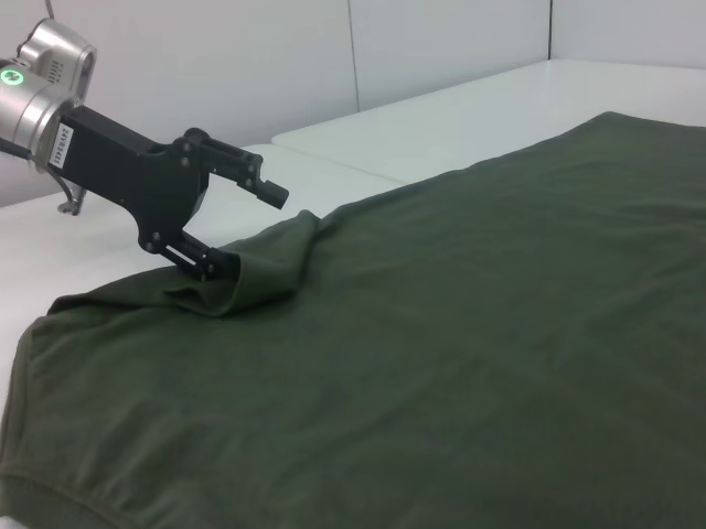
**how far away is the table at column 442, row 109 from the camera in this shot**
97 centimeters

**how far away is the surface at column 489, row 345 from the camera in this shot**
39 centimeters

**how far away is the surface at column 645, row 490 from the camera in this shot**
28 centimeters

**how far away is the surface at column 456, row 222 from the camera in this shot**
57 centimeters

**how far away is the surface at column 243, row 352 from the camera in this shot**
41 centimeters

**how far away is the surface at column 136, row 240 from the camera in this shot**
61 centimeters

